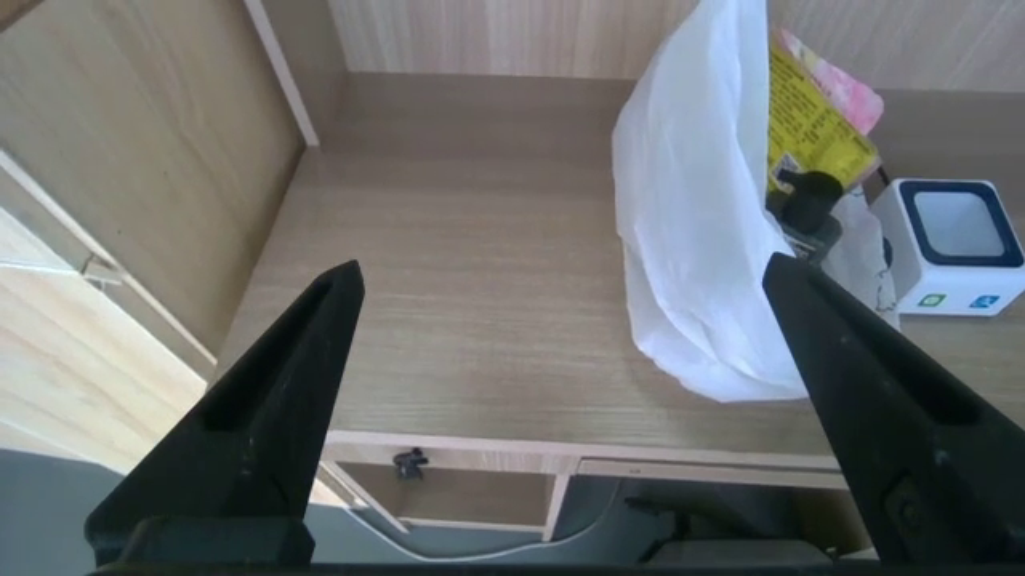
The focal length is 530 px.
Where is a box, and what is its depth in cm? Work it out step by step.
Position in the image: (958, 271)
Edge pixels: (948, 181), (948, 314)
Size in the image = 314 - 181 = 133 px
Actual size ≈ 11.6 cm
Depth = focal length × actual size / size in the image = 530 × 11.6 / 133 = 46.2 cm
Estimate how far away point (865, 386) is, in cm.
9.2
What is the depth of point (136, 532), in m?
0.065
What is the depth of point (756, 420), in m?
0.406
